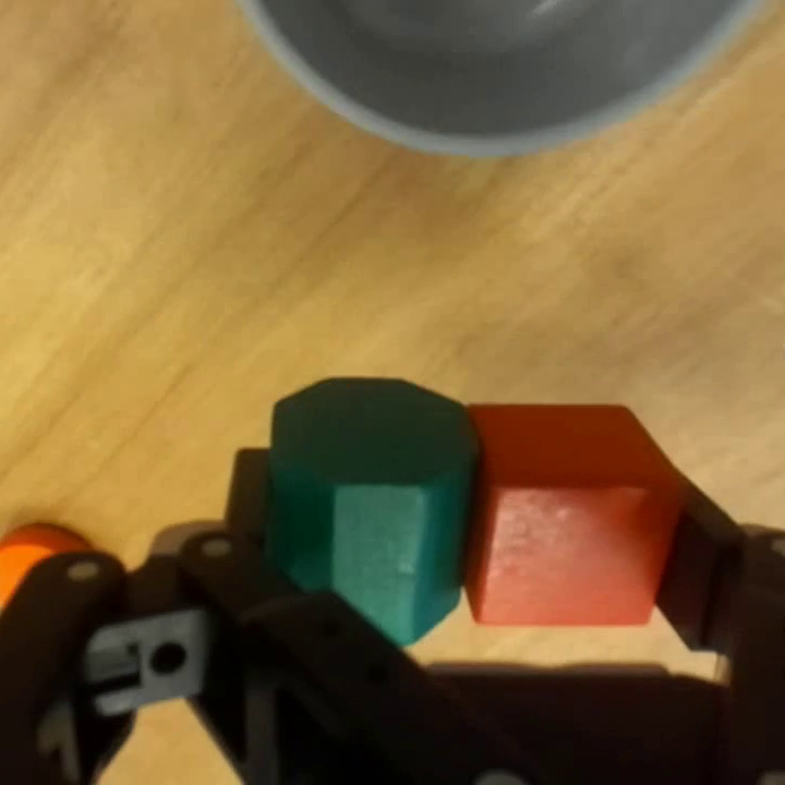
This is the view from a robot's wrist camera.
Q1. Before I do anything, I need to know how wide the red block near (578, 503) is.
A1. 3.5 cm

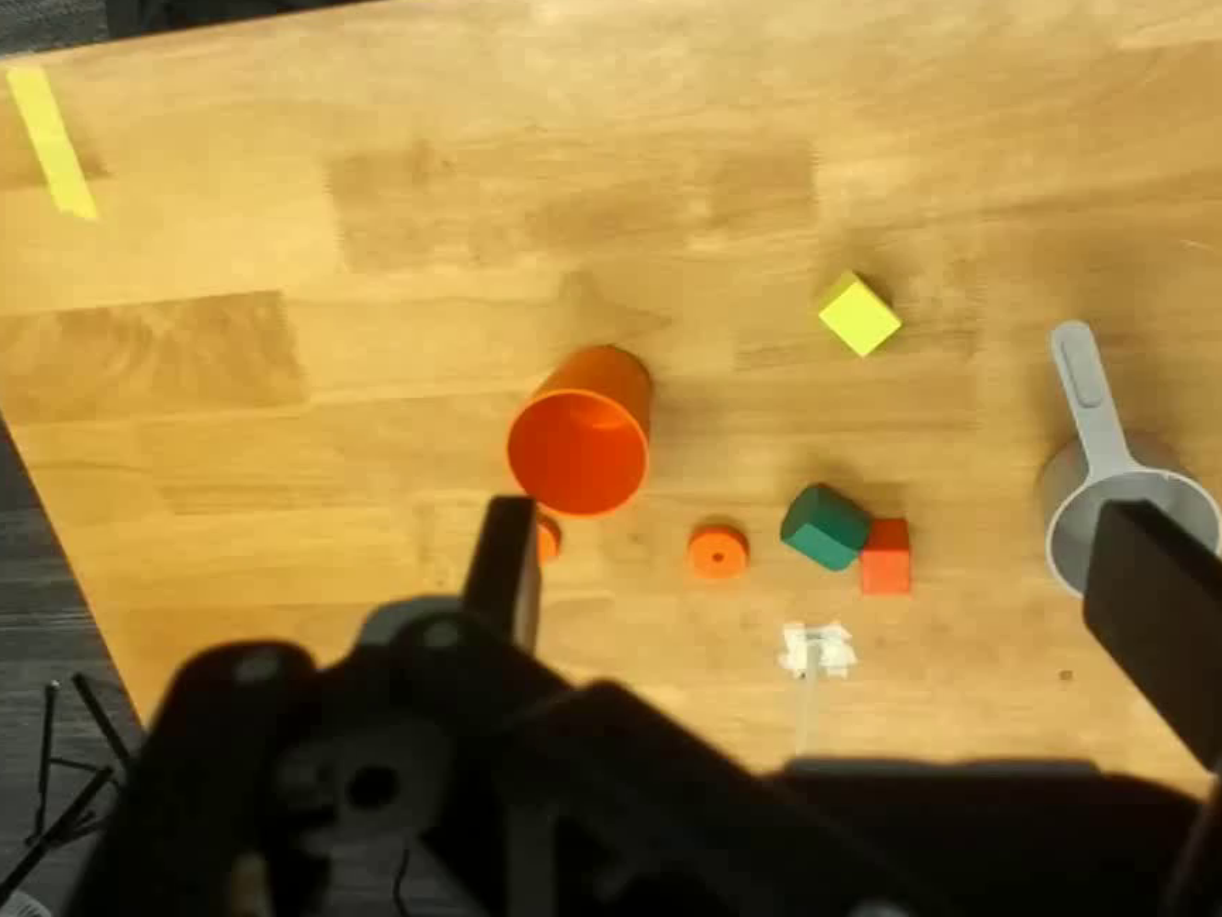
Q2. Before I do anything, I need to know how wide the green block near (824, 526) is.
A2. 4.8 cm

